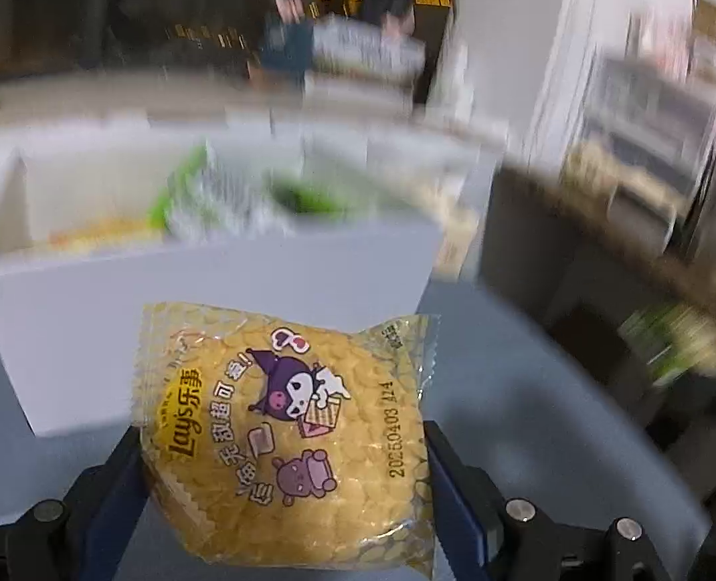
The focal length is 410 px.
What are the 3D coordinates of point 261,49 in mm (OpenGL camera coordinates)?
(-201, 574, -832)

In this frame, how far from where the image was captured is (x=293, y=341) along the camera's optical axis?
119mm

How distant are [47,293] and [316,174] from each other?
0.301 meters

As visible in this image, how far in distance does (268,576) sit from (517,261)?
95.8 centimetres

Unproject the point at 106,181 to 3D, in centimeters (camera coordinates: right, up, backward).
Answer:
(-21.5, 10.1, -30.4)

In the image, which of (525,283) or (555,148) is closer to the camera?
(555,148)

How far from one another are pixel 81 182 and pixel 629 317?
4.643 ft

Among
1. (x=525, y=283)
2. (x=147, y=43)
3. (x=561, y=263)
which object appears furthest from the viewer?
(x=561, y=263)

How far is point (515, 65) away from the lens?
0.716m

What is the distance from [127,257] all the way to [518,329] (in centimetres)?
39.8

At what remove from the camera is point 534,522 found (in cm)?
7.3

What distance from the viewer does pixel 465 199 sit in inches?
28.55

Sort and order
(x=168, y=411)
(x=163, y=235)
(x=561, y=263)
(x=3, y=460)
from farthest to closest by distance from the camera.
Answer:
(x=561, y=263) > (x=163, y=235) > (x=3, y=460) > (x=168, y=411)

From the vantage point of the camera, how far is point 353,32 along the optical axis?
2.369 feet

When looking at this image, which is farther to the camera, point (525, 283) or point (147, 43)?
point (525, 283)

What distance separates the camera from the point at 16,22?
48.7 cm

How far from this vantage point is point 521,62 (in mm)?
704

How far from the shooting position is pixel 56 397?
0.569 ft

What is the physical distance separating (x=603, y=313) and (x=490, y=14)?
0.963 m

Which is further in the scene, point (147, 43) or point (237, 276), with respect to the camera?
point (147, 43)

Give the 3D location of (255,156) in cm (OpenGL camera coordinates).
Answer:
(-9.7, 13.4, -38.2)

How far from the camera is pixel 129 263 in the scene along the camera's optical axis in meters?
0.161

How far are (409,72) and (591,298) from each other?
0.912 m
